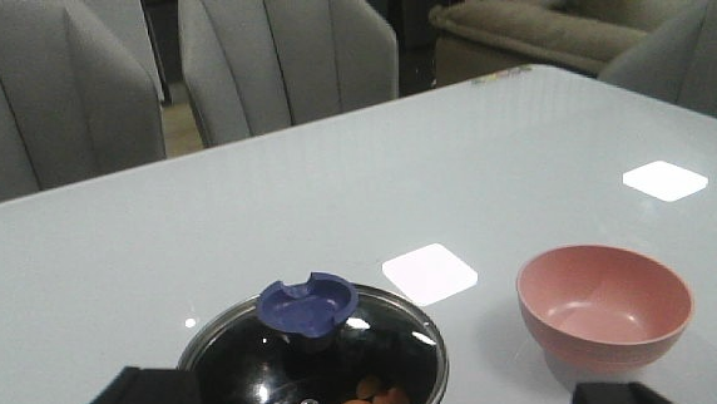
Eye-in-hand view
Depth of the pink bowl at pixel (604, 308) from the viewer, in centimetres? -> I'd estimate 55 cm.
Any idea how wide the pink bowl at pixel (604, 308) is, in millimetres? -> Around 130 mm, I'd say.
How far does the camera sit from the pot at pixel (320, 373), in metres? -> Roughly 0.49 m.
